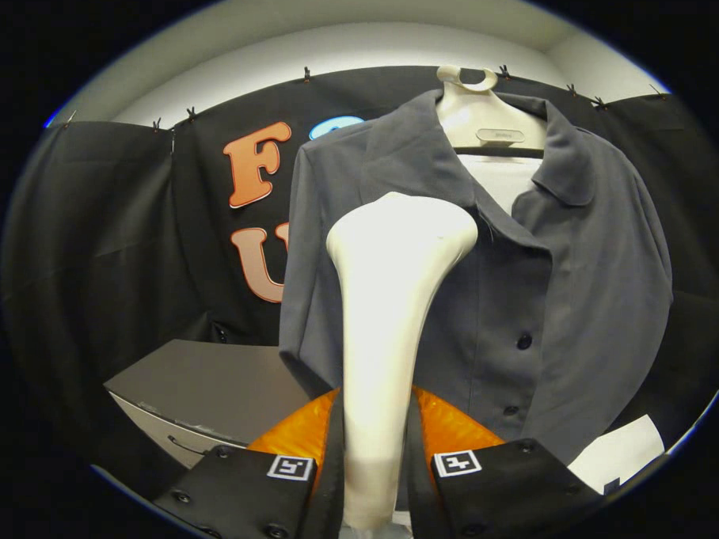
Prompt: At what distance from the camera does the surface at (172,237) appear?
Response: Approximately 79.6 centimeters.

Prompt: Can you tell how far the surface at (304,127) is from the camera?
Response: It's roughly 72.1 centimeters from the lens.

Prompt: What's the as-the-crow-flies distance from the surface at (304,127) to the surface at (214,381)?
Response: That's roughly 86.5 centimeters.

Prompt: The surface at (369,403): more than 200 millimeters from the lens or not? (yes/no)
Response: no

